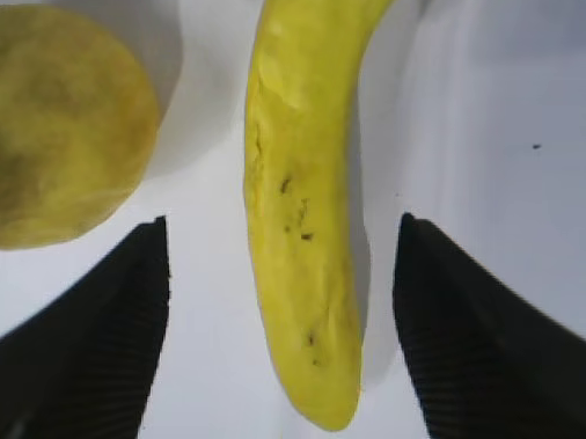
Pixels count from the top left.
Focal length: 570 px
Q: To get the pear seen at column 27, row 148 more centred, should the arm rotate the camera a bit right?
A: no
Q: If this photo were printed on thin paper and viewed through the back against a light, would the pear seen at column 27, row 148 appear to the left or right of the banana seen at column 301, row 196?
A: right
